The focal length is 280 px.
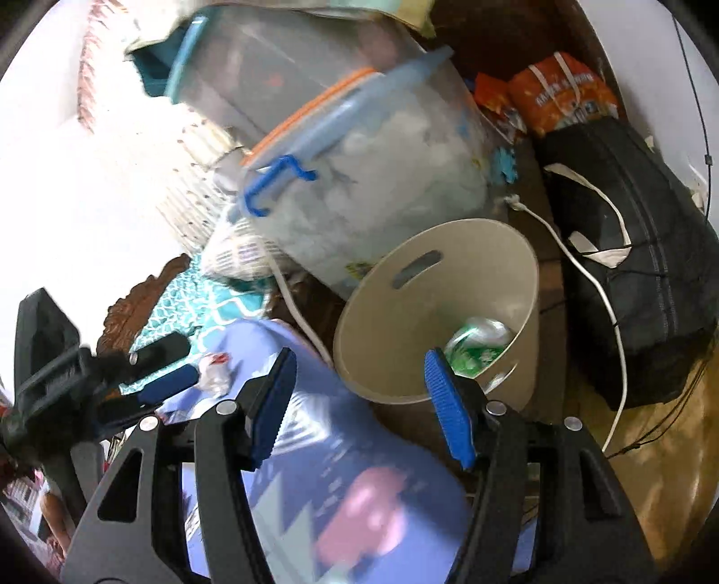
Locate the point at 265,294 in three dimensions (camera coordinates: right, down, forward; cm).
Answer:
(-25.2, 1.3, 71.7)

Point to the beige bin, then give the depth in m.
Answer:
(448, 286), 0.354 m

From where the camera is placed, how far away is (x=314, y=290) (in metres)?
0.667

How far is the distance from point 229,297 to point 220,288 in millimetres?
145

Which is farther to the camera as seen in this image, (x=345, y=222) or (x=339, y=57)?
(x=345, y=222)

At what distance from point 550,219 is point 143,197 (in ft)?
9.317

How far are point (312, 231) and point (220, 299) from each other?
1.603ft

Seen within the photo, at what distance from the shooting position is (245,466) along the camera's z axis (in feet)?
0.204

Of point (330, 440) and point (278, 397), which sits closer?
point (278, 397)

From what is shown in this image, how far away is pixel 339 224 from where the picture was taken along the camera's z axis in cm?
42.6

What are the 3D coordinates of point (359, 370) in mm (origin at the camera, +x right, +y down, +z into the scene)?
(0, 82, 272)

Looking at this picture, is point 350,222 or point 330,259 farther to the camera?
point 330,259

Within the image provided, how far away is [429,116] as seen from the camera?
11.04 inches

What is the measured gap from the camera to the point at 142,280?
185.2 cm

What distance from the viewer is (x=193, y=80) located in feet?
1.051

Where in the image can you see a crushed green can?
(477,343)

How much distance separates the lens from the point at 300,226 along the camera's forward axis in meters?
0.462

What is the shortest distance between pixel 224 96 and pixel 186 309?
159.1 cm

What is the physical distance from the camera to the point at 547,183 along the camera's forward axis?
519 millimetres
